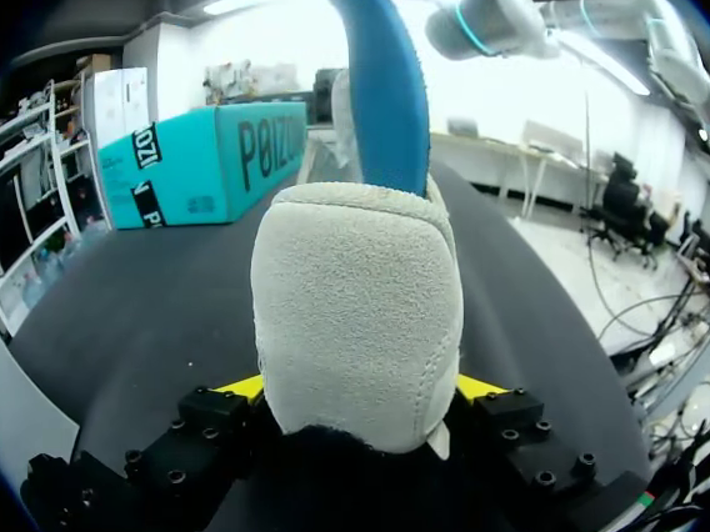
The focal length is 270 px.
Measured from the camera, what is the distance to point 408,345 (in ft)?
0.200

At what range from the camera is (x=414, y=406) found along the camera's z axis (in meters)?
0.061

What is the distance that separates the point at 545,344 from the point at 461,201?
0.308 meters

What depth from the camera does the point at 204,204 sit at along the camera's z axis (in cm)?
30.3

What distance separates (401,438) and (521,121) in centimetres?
357.2

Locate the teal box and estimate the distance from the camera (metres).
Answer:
(200, 162), 0.270 metres

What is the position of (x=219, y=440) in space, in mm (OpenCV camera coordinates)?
(-37, 46, 52)

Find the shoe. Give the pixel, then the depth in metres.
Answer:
(356, 312), 0.061 metres

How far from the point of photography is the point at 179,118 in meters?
0.234

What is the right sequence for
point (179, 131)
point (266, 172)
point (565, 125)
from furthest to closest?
1. point (565, 125)
2. point (266, 172)
3. point (179, 131)

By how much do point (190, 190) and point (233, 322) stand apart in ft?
0.728

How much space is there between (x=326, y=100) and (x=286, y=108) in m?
2.226

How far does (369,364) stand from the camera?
62mm

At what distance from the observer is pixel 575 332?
0.167 meters

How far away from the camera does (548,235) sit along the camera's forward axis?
2.127m

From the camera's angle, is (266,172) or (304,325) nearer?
(304,325)

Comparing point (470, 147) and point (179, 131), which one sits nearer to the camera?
point (179, 131)

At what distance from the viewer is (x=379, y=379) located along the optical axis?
62mm

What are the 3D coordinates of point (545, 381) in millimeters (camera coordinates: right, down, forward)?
(130, 78, 132)
